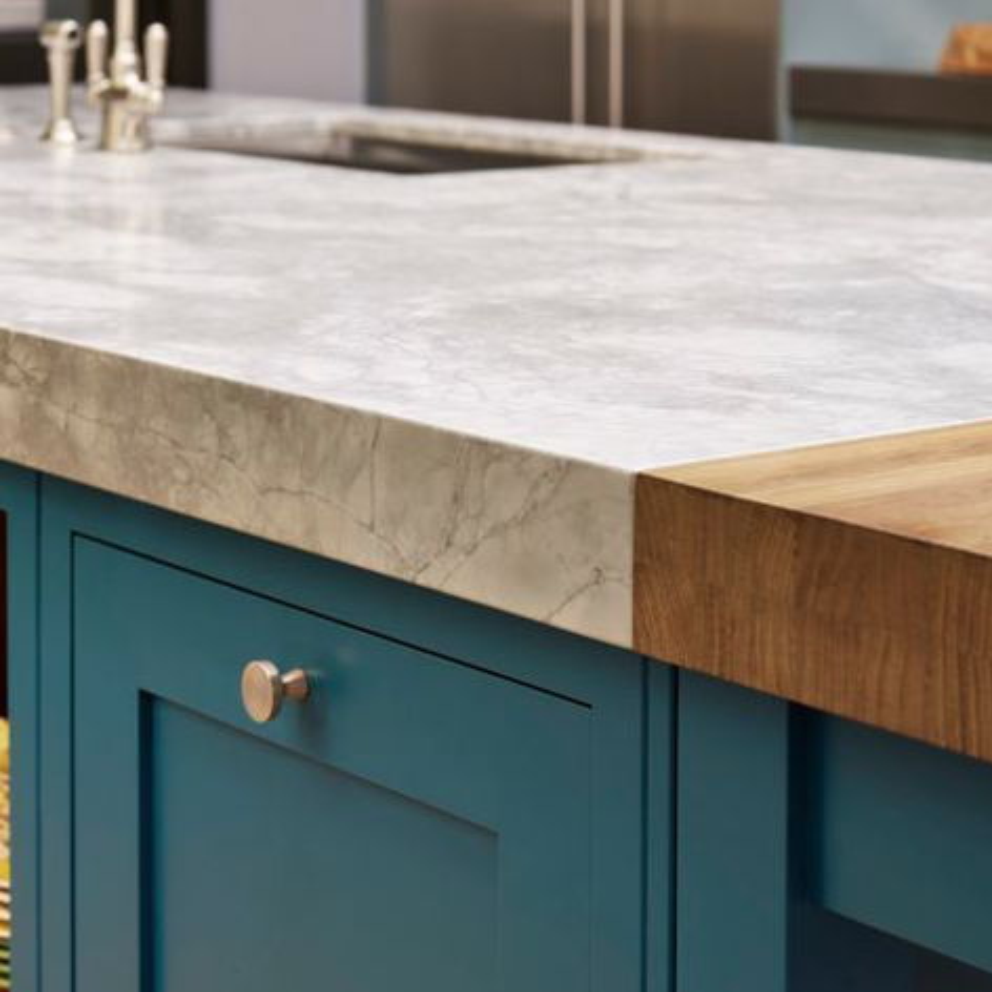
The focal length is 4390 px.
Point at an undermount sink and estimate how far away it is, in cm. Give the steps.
Position in the image: (400, 150)
Edges: (160, 141), (648, 156)
Apparent size = √((648 − 160)² + (156 − 141)²) = 488 px
True size ≈ 52.3 cm
Distance from the camera = focal length × true size / apparent size = 4390 × 52.3 / 488 = 470.5 cm
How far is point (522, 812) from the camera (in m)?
2.614
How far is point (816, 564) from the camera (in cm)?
243.1
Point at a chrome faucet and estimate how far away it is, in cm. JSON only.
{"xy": [122, 62], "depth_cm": 418.8}
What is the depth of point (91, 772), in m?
2.896
